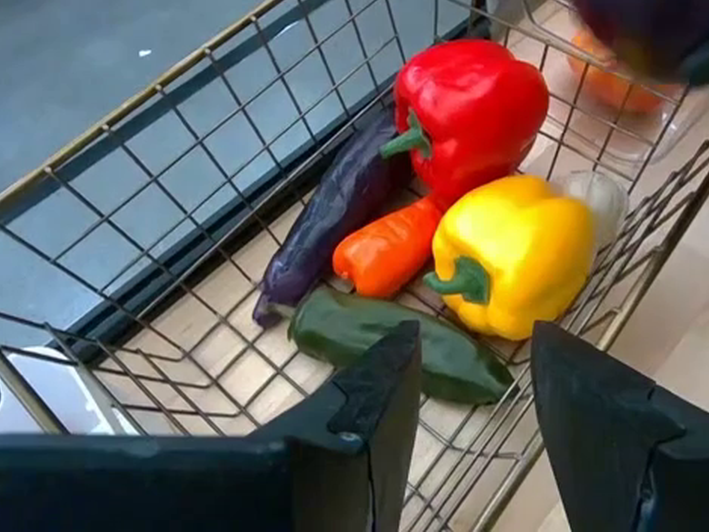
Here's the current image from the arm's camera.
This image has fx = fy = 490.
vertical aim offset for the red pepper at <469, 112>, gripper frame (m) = 0.043 up
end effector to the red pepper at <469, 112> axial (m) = 0.159
